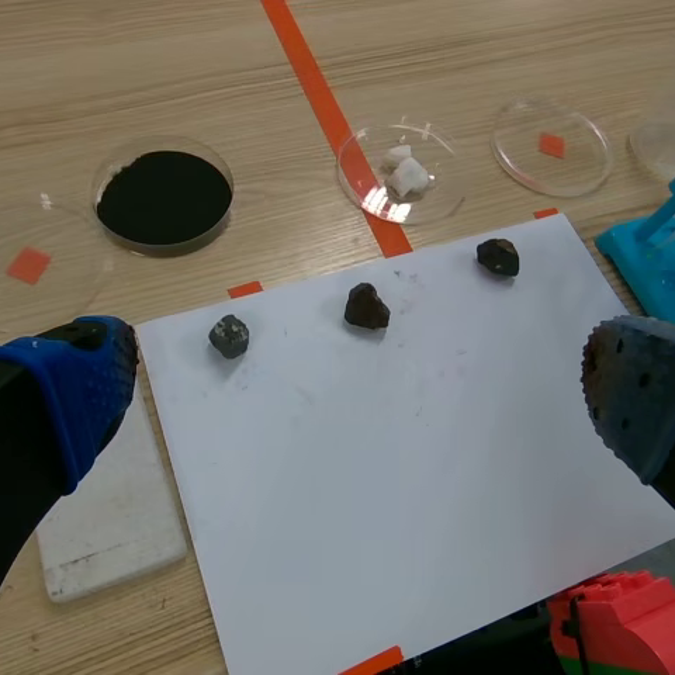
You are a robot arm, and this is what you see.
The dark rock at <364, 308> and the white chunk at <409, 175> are 11 cm apart.
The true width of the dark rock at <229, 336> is 2 cm.
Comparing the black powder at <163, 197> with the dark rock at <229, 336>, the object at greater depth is the black powder.
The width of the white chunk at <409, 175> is 2 cm.
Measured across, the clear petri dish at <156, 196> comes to 9 cm.
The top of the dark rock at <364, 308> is 2 cm above the table.
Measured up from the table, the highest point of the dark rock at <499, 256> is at 2 cm.
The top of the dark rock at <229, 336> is 2 cm above the table.
